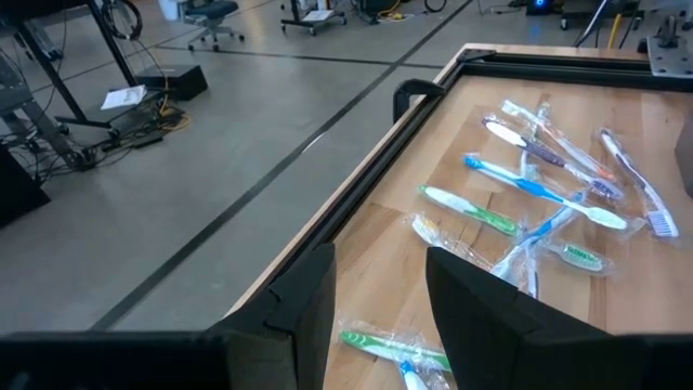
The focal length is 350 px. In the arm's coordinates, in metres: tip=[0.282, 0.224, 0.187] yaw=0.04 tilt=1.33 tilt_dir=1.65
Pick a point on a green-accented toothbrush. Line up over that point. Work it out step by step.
Green-accented toothbrush: at (395, 351)
Spot straight below the gripper: below the picture
Error right in the picture ≈ -0.003 m
Error up in the picture ≈ 0.072 m
Picture right, in the arm's axes = (cos(yaw), sin(yaw)) = (cos(0.04), sin(0.04)) = (0.999, 0.040)
Picture up, in the arm's axes = (-sin(yaw), cos(yaw)) = (-0.040, 0.999)
Move = error right × picture right + error up × picture up = -0.003 × (0.999, 0.040) + 0.072 × (-0.040, 0.999) = (-0.006, 0.072) m
Goal = tip + move = (0.282, 0.224) + (-0.006, 0.072) = (0.276, 0.296) m
Distance to move = √((-0.006)² + 0.072²) = 0.072 m
Lined up before the move (within 0.02 m)? 0.072 ≥ 0.02, so no
